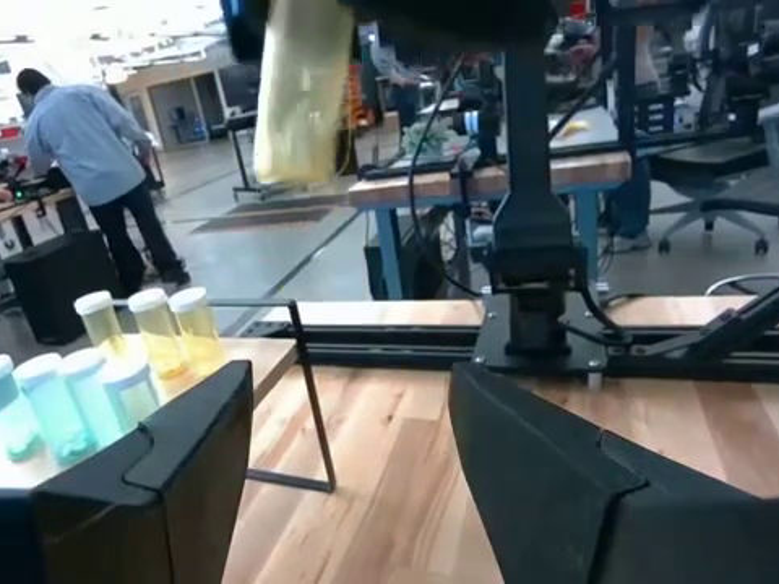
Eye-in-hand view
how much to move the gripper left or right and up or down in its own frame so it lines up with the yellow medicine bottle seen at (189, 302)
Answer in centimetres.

9.3 cm left and 6.7 cm down.

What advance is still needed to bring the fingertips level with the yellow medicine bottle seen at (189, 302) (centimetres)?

22.9 cm.

